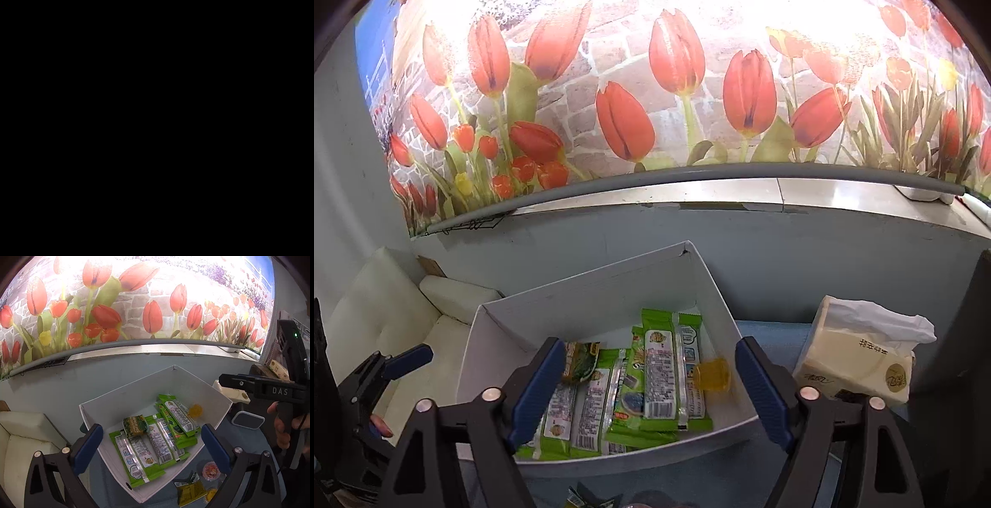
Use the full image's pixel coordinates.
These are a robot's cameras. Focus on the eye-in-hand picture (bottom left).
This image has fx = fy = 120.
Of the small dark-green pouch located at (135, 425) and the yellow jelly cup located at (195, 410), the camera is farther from the yellow jelly cup.
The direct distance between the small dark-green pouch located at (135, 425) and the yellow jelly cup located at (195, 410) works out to 7.1 inches.
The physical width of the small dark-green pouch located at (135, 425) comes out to 2.3 inches.
